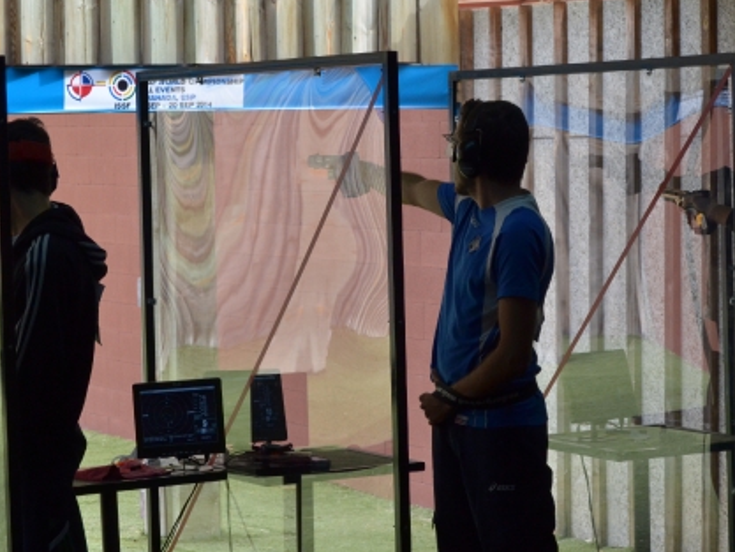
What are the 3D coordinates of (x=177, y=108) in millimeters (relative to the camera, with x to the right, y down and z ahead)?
(-533, -470, 5078)

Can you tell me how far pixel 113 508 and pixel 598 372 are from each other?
4.75 feet

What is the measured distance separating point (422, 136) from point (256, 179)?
9.24 feet

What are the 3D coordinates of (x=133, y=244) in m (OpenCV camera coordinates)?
(-1.08, -0.15, 8.34)

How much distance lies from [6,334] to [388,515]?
3.83 ft

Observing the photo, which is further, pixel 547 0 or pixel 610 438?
pixel 547 0

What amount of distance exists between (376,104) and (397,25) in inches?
113

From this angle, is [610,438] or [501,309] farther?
[610,438]

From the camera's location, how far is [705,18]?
21.0ft

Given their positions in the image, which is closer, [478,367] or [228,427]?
[478,367]

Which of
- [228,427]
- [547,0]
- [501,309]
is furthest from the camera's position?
[547,0]

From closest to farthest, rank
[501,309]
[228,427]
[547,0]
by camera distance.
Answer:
1. [501,309]
2. [228,427]
3. [547,0]

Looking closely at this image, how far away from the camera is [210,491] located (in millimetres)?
6795

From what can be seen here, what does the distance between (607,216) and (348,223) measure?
0.85m

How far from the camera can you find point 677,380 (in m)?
4.89

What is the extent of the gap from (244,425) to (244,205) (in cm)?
60

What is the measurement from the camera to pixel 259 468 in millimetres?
4568

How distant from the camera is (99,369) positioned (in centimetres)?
897

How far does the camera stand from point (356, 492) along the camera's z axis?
15.4 ft

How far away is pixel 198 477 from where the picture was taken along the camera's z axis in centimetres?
455

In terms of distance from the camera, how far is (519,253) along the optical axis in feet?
13.4

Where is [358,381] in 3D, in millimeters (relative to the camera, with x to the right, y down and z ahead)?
(-22, 271, 4617)

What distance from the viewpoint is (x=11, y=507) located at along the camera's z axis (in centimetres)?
408
